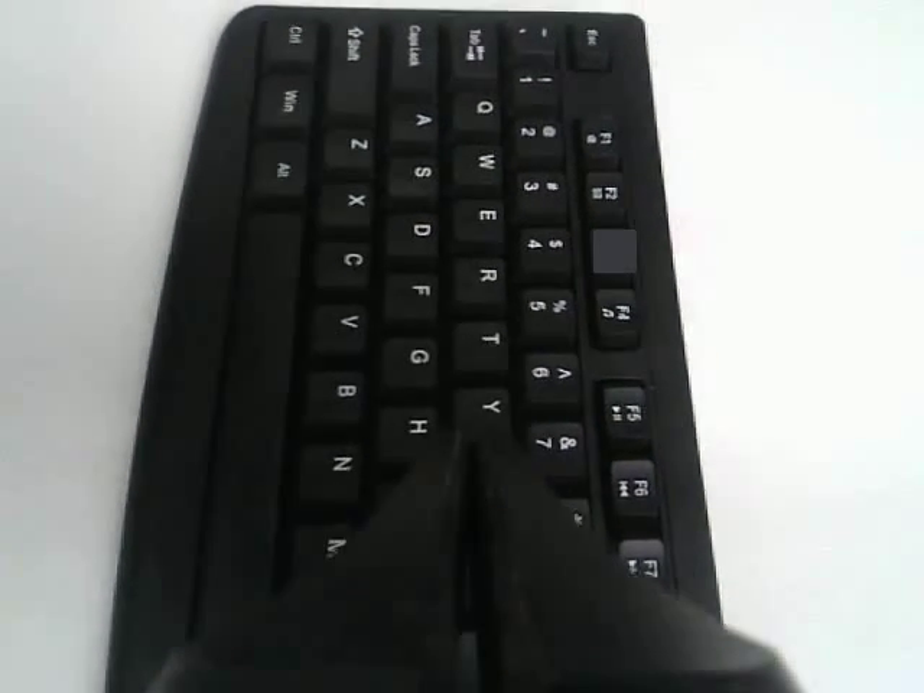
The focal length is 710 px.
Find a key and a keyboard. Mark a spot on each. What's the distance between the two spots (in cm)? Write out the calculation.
Key: pixel (335, 397), depth ≈ 18.2 cm
Keyboard: pixel (422, 241), depth ≈ 20.0 cm
Offset in the image plane ≈ 4.7 cm
Depth offset = 20.0 - 18.2 = 1.8 cm
Straight-line distance = sqrt(offset in the image plane^2 + depth offset^2) = sqrt(4.7^2 + 1.8^2) = 5.0 cm
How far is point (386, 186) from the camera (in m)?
0.205
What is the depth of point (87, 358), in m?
0.197
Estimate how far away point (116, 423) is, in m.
0.191
